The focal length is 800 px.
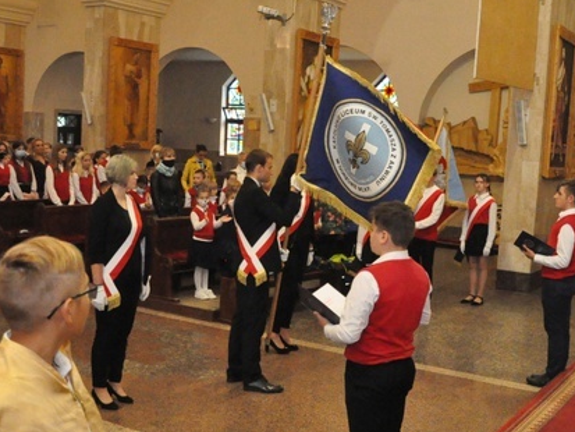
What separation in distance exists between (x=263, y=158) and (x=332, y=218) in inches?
179

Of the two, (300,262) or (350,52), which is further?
(350,52)

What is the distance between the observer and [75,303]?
204 centimetres

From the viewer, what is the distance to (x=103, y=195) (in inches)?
215

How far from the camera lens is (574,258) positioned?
6341mm

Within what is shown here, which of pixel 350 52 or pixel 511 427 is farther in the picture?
pixel 350 52

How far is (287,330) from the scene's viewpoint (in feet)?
24.5

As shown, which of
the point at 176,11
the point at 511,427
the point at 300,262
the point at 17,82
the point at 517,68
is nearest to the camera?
the point at 511,427

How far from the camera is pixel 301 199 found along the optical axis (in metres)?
6.35

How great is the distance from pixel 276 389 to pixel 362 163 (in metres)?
1.82

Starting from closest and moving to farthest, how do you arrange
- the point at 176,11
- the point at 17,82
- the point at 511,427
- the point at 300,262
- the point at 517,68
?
the point at 511,427 < the point at 300,262 < the point at 517,68 < the point at 17,82 < the point at 176,11

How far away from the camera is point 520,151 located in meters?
11.1

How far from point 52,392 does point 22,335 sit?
0.17m

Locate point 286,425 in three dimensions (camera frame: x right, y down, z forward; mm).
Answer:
(-9, 1418, 5337)

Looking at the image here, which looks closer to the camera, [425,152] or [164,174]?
[425,152]

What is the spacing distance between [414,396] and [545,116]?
6005mm

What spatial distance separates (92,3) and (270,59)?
12.4 ft

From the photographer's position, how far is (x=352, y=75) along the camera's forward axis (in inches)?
227

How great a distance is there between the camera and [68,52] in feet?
72.4

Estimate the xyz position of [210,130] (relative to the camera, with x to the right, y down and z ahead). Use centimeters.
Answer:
(-239, -266, 2494)

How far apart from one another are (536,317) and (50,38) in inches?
681

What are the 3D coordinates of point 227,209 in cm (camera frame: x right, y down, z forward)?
(-71, -7, 948)

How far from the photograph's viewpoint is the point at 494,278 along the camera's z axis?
1233cm
